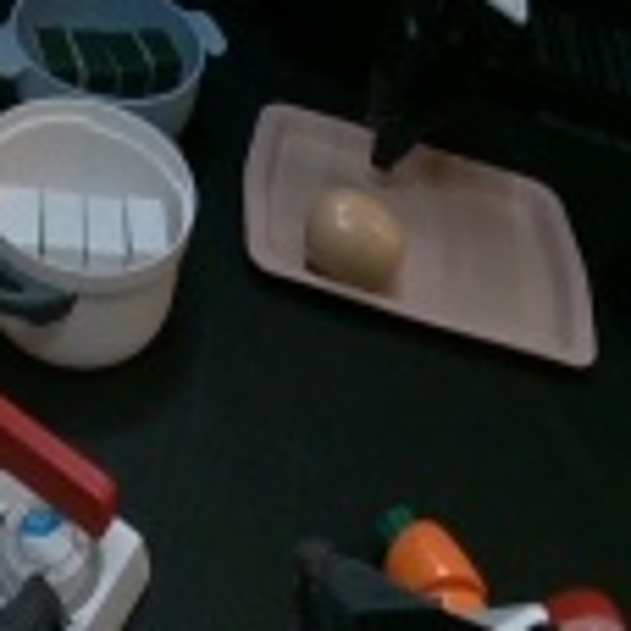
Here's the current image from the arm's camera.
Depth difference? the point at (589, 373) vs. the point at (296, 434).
~10.4 cm
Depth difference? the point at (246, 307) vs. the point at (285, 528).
~9.2 cm
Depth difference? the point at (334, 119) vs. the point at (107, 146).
~17.1 cm
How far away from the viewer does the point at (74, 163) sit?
~49.3 cm
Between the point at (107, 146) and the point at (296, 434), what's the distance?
~16.3 cm
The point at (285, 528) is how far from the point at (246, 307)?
~12.7 cm
